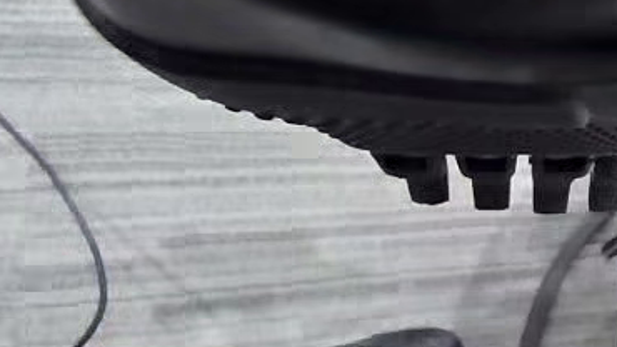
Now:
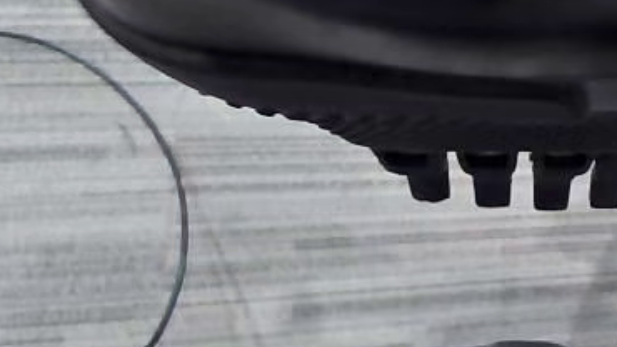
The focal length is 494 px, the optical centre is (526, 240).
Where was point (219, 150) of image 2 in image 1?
[80, 147]
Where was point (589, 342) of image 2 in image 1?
[475, 333]
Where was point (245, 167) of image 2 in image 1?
[109, 164]
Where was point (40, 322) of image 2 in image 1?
out of view
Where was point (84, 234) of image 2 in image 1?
out of view
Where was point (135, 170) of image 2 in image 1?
out of view
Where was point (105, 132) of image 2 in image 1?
out of view
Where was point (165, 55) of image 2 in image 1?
on the gripper
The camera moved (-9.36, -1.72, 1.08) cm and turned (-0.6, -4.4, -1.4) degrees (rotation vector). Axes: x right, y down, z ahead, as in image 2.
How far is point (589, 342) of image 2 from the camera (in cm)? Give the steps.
Same point in image 1: (475, 333)
Lens distortion: small
With the camera's turn undone = (475, 333) rotated by (0.6, 4.4, 1.4) degrees = (511, 326)
Disparity in x = 511 − 589 = -78 px
Pixels from centre = 511 − 526 = -15 px
Depth = (focal length × move right − pixels from centre × move ahead) ÷ disparity = (494 × (-9.36) − (-15) × 1.08) ÷ (-78) = (-4623.84 − (-16.2)) ÷ (-78) = -4607.64 ÷ (-78) = 59.1 cm
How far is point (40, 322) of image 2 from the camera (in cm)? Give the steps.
Same point in image 1: out of view, so can't triangulate
Depth ≈ 51.1 cm
